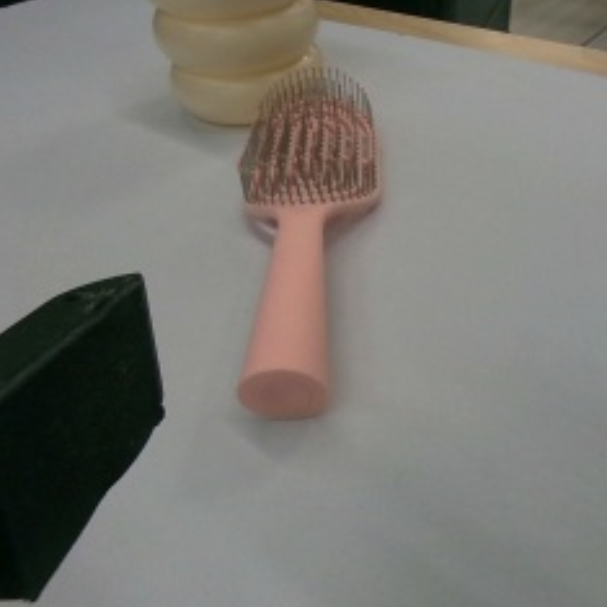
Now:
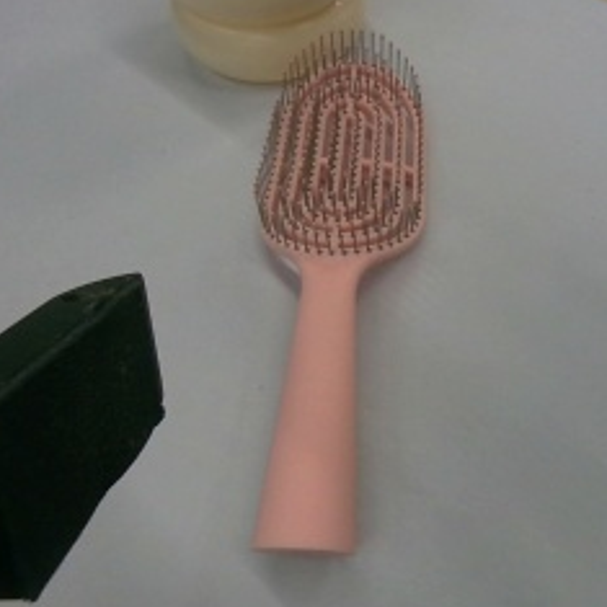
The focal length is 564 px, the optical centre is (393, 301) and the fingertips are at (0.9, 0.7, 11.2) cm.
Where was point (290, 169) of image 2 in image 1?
[268, 160]
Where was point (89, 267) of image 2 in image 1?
[93, 264]
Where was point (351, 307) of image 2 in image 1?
[319, 239]
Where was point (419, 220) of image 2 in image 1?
[376, 188]
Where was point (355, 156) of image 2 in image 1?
[319, 151]
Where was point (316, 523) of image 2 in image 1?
[293, 355]
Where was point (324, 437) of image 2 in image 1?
[298, 307]
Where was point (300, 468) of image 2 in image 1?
[279, 323]
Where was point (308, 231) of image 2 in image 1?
[282, 194]
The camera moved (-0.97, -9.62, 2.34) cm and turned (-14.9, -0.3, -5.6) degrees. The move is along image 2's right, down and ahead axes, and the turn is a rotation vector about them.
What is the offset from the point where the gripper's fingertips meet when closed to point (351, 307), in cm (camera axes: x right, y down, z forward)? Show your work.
Match in image 1: (319, 239)
Lens distortion: small
With the camera's turn undone = (319, 239) rotated by (14.9, 0.3, 5.6) degrees = (331, 75)
Disparity in y = 75 − 307 = -232 px
Pixels from centre = 75 − 301 = -226 px
Depth = (focal length × move down − pixels from centre × move ahead) ÷ disparity = (564 × (-9.62) − (-226) × 2.34) ÷ (-232) = (-5425.68 − (-528.84)) ÷ (-232) = -4896.84 ÷ (-232) = 21.1 cm
Right of the camera = (x − centre x) × depth ÷ focal length = (351 − 393) × 21.1 ÷ 564 = -1.6 cm
Down from the camera = (y − centre y) × depth ÷ focal length = (307 − 301) × 21.1 ÷ 564 = 0.2 cm
Offset = (right, down, depth) − fingertips = (-1.6, 0.2, 21.1) − (0.9, 0.7, 11.2) = (-2.5, -0.5, 9.9) cm
Would the fingertips close on that exact spot? no
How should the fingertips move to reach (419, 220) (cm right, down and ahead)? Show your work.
Match in image 1: (376, 188)
Lens distortion: small
With the camera's turn undone = (376, 188) rotated by (14.9, 0.3, 5.6) degrees = (397, 22)
Disparity in y = 22 − 220 = -198 px
Pixels from centre = 22 − 301 = -279 px
Depth = (focal length × move down − pixels from centre × move ahead) ÷ disparity = (564 × (-9.62) − (-279) × 2.34) ÷ (-198) = (-5425.68 − (-652.86)) ÷ (-198) = -4772.82 ÷ (-198) = 24.1 cm
Right of the camera = (x − centre x) × depth ÷ focal length = (419 − 393) × 24.1 ÷ 564 = 1.1 cm
Down from the camera = (y − centre y) × depth ÷ focal length = (220 − 301) × 24.1 ÷ 564 = -3.5 cm
Offset = (right, down, depth) − fingertips = (1.1, -3.5, 24.1) − (0.9, 0.7, 11.2) = (0.2, -4.2, 12.9) cm
Would the fingertips close on that exact spot? no
